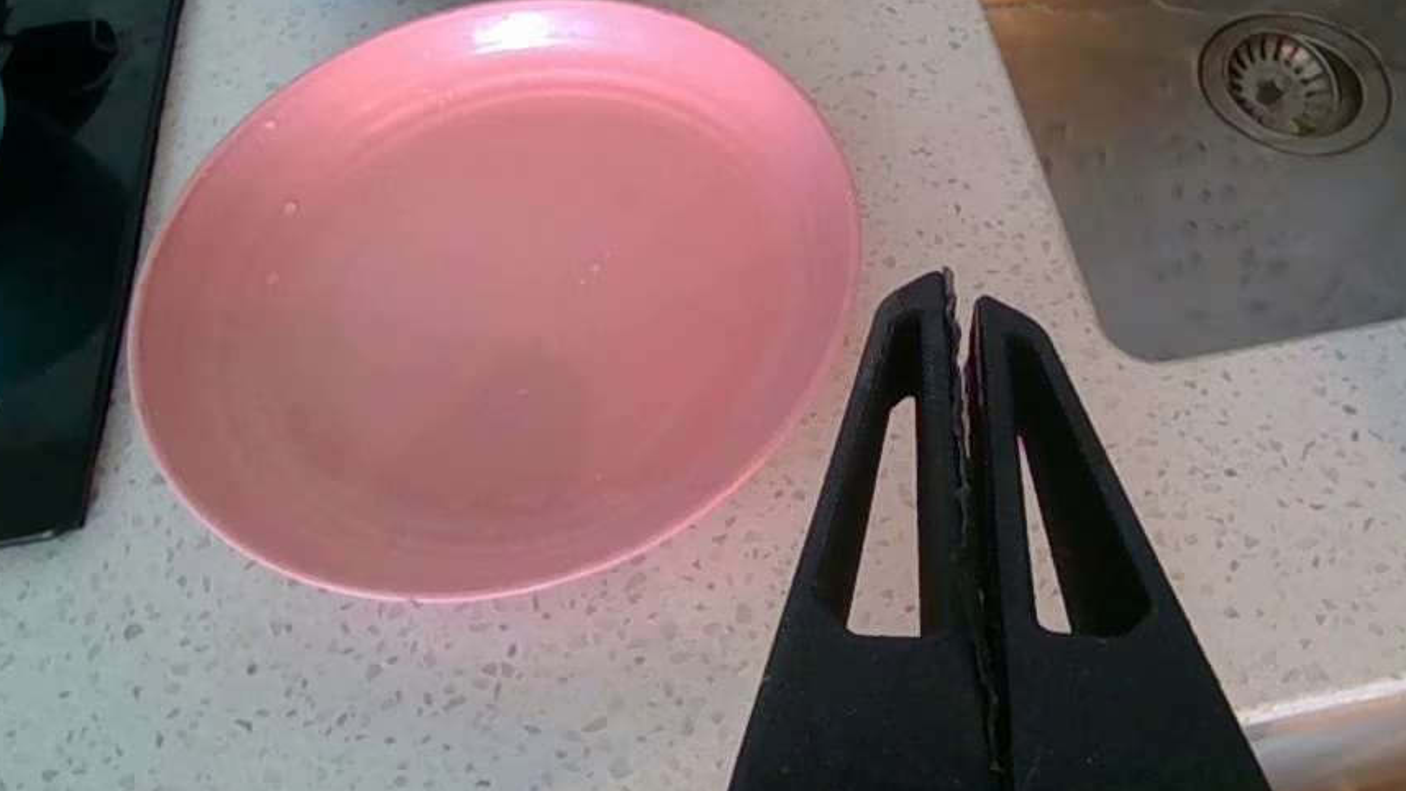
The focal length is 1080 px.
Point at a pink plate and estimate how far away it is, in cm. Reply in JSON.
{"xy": [496, 289], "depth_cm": 31.6}
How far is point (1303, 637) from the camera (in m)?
0.27
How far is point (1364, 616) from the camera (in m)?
0.28
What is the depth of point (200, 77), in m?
0.36
